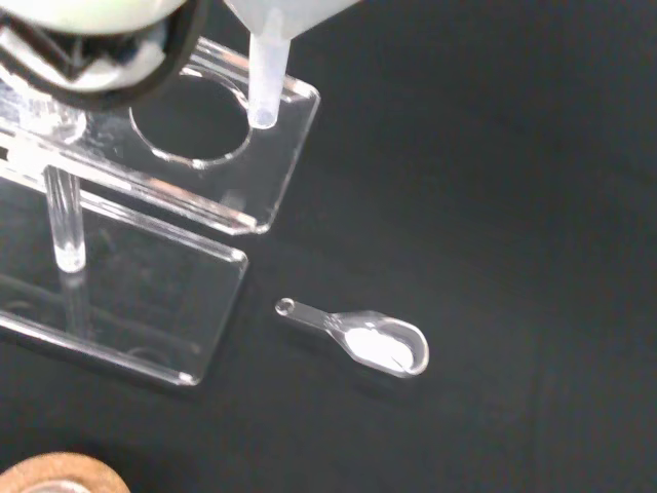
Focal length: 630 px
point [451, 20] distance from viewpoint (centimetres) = 60.4
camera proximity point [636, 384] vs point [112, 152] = point [112, 152]
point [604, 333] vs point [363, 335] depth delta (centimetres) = 7.4
